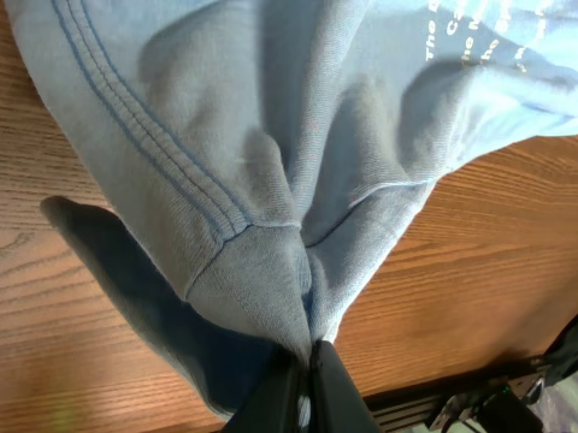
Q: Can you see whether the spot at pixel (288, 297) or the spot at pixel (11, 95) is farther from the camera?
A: Checking the spot at pixel (288, 297) against the spot at pixel (11, 95), the farther from the camera turns out to be the spot at pixel (11, 95).
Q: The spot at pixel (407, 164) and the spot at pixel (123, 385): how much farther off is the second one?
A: The depth gap between the spot at pixel (407, 164) and the farther spot at pixel (123, 385) is 4.2 cm.
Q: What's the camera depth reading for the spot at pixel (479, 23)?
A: Seen from the camera, the spot at pixel (479, 23) lies at a depth of 23.2 cm.
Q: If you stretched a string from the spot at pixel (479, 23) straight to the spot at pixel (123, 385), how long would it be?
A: In the real scene, the spot at pixel (479, 23) and the spot at pixel (123, 385) are separated by 33.4 cm, point to point.
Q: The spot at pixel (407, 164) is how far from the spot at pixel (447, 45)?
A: A string stretched from the spot at pixel (447, 45) to the spot at pixel (407, 164) would measure 7.7 cm.
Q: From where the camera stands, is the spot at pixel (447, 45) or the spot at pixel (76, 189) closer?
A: Weighing the spot at pixel (447, 45) against the spot at pixel (76, 189) for camera distance, the nearer is the spot at pixel (76, 189).
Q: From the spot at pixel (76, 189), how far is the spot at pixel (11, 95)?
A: The estimated distance from the spot at pixel (11, 95) to the spot at pixel (76, 189) is 4.9 cm.
